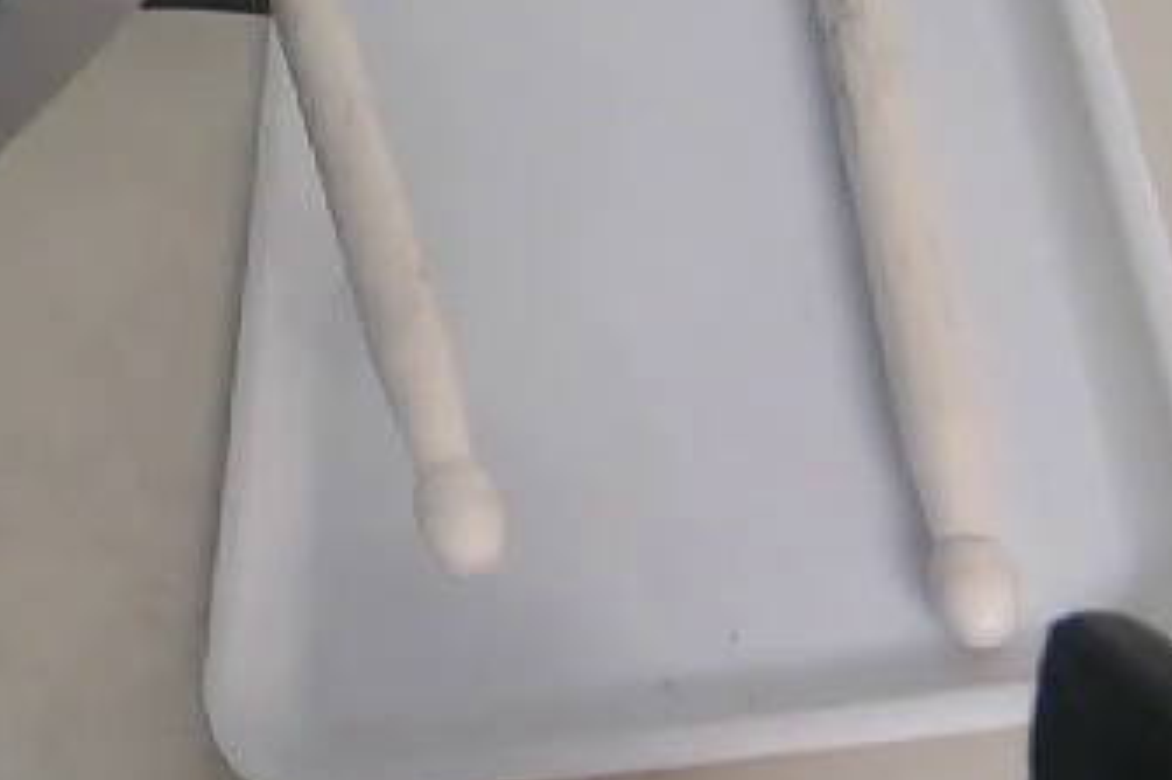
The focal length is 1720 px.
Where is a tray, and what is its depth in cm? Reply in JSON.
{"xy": [680, 627], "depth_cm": 33.1}
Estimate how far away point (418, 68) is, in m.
0.438
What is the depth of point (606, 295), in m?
0.378
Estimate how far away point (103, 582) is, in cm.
38.7
